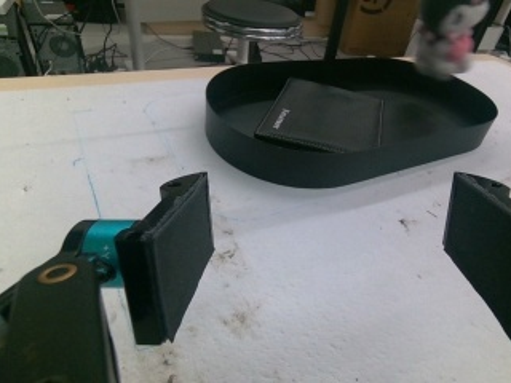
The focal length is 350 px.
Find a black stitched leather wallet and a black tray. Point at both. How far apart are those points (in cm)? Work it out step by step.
Black stitched leather wallet: at (323, 117), depth ≈ 29.7 cm
Black tray: at (441, 114), depth ≈ 38.0 cm
Offset across the image ≈ 13.7 cm
Depth offset = 38.0 − 29.7 = 8.3 cm
Distance = √(offset across the image² + depth offset²) = √(13.7² + 8.3²) = 16.0 cm
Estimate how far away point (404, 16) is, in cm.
227.0
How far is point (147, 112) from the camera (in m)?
0.288
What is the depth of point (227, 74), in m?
0.303
